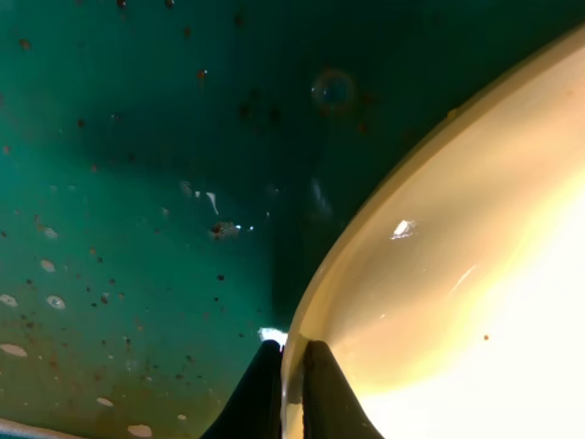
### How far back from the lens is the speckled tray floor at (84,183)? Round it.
Around 8 cm

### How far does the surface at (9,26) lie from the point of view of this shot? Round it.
Around 6 cm

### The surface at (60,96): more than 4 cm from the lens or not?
Yes

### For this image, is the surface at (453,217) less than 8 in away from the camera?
Yes

